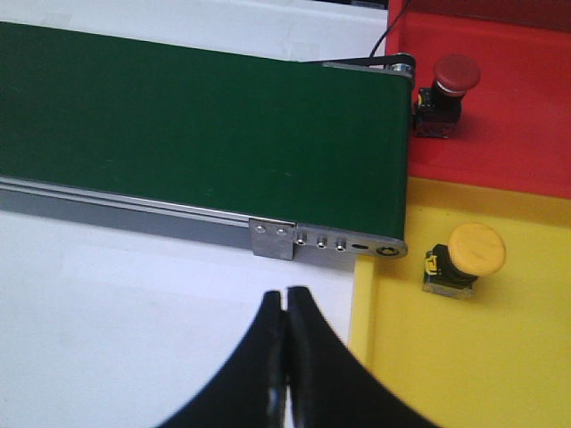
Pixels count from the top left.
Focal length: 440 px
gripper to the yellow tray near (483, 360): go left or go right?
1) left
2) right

2) right

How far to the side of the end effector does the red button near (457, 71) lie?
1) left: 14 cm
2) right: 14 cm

2) right: 14 cm

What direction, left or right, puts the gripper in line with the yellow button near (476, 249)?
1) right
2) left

1) right

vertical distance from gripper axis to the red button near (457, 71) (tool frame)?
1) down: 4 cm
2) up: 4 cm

2) up: 4 cm

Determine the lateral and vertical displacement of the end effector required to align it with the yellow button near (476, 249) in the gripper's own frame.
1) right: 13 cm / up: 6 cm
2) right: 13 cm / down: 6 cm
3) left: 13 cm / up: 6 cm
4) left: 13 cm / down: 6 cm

2) right: 13 cm / down: 6 cm

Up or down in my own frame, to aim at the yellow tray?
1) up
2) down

2) down

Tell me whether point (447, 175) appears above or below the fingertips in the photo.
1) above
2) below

1) above

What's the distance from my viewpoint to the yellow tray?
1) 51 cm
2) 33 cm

2) 33 cm

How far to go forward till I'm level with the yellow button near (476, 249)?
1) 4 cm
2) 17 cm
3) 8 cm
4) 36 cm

2) 17 cm

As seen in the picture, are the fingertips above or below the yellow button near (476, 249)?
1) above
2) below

2) below

